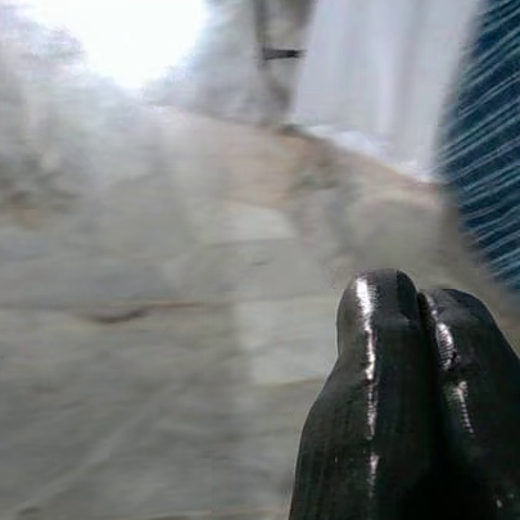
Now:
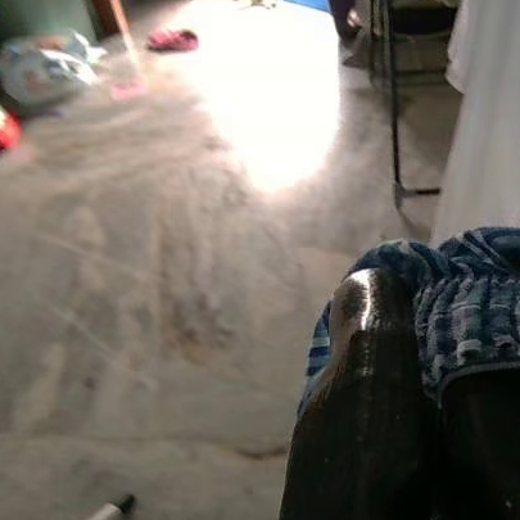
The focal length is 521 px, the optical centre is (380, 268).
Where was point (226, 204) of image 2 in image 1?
[59, 53]
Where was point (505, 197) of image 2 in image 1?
[374, 55]
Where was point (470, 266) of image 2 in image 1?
on the gripper
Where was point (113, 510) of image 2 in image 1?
out of view
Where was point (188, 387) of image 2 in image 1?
[23, 253]
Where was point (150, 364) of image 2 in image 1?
out of view
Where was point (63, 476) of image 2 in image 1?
out of view
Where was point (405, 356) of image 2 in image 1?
on the gripper
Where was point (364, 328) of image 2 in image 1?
on the gripper
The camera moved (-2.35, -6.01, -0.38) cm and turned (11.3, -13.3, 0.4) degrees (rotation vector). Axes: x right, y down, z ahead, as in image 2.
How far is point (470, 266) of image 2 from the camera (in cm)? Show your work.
Same point in image 1: it moves with the camera, so can't triangulate
Depth by eye: about 9.3 cm
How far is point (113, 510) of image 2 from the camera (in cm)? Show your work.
Same point in image 1: out of view, so can't triangulate
Depth by eye: about 77.3 cm
